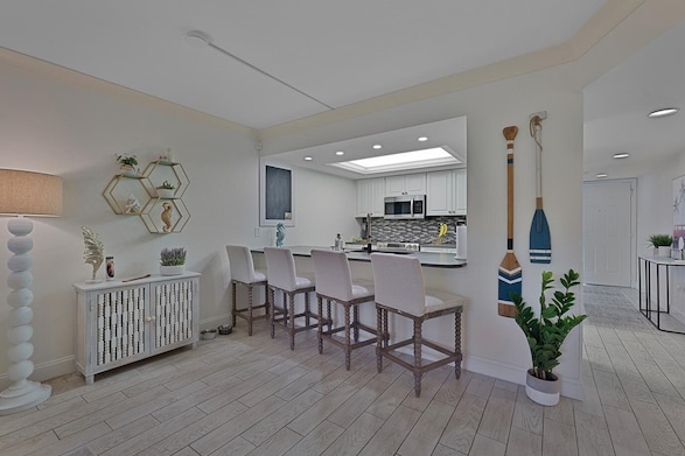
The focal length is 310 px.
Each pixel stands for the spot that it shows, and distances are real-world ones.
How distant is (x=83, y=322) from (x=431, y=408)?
265 cm

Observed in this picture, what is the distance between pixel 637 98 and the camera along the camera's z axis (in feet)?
7.40

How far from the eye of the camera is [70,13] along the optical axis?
71.4 inches

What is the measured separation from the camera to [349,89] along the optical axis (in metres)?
2.88

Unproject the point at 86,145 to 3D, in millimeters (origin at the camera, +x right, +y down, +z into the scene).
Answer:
(-2200, -711, 2653)

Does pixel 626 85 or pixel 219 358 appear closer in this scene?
pixel 626 85

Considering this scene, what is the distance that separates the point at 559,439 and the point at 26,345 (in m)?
3.48

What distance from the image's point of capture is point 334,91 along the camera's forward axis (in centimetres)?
293

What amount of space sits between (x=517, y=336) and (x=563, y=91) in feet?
5.90

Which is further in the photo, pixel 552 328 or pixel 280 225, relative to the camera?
pixel 280 225

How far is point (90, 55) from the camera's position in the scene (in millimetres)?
2257

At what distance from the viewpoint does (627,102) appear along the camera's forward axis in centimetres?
231

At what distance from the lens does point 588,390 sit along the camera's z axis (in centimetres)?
233

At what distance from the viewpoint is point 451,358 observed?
7.90 ft

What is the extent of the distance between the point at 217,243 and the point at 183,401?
1.91m

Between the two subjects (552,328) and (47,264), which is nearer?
(552,328)

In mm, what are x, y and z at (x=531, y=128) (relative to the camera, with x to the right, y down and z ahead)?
(1375, -721, 2307)

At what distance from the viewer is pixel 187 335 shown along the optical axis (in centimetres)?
299

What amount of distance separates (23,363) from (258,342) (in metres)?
1.77

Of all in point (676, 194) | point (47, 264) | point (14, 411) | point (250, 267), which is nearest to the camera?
point (14, 411)

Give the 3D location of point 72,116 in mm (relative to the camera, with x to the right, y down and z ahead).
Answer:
(-2244, -930, 2566)

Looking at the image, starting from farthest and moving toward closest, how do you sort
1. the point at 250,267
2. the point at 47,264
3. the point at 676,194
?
the point at 676,194 → the point at 250,267 → the point at 47,264

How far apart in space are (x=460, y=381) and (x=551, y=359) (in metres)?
0.66
